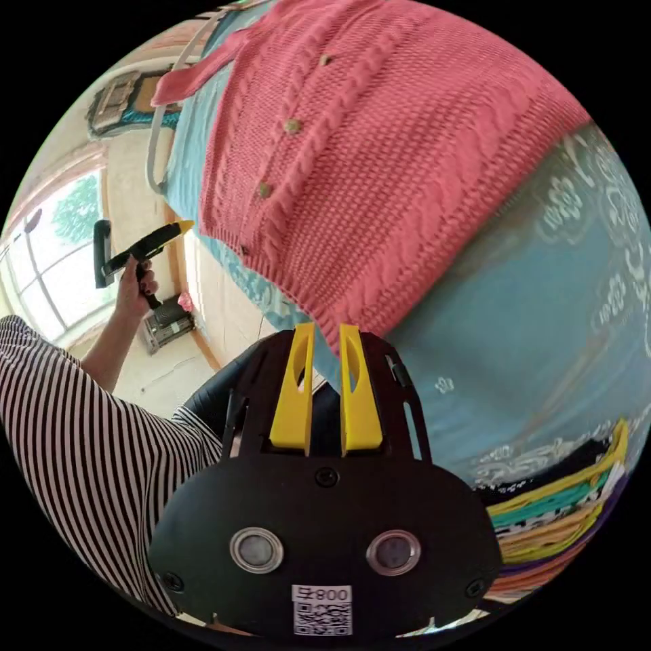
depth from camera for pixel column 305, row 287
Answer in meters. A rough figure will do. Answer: 0.18
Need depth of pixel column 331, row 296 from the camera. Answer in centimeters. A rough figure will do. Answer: 17
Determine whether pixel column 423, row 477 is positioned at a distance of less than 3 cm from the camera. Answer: no
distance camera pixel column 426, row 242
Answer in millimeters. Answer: 103
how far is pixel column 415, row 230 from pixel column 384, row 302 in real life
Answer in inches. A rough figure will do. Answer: 2
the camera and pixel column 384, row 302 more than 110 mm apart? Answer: yes
